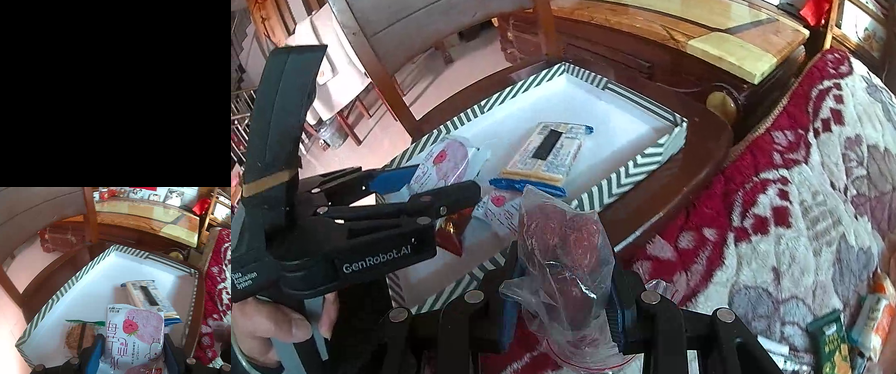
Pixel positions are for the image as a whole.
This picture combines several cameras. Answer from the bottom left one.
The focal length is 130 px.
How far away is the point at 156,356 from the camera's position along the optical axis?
85 mm

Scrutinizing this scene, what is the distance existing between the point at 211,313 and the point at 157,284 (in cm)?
14.9

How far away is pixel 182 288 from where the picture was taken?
25.4cm

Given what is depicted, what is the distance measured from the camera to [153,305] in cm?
17.7

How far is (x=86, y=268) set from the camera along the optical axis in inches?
10.56

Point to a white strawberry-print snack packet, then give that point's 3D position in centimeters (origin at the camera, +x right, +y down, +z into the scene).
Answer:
[133, 342], at (1.4, 5.1, 9.3)

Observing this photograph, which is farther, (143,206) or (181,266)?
(143,206)

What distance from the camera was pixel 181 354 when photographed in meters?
0.068

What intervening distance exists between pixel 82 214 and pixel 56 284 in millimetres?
231

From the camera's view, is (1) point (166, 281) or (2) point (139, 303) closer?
(2) point (139, 303)

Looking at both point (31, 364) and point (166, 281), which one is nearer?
point (31, 364)

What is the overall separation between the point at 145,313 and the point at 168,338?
31 mm

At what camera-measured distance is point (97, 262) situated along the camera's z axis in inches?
11.63

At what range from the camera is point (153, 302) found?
0.606 ft

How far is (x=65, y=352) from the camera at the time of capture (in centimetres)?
16.4

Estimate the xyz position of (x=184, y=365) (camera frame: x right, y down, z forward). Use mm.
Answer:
(44, 53, 58)

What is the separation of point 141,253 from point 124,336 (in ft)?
0.810

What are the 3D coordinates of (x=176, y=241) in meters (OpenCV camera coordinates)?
(0.256, -0.185, 0.491)
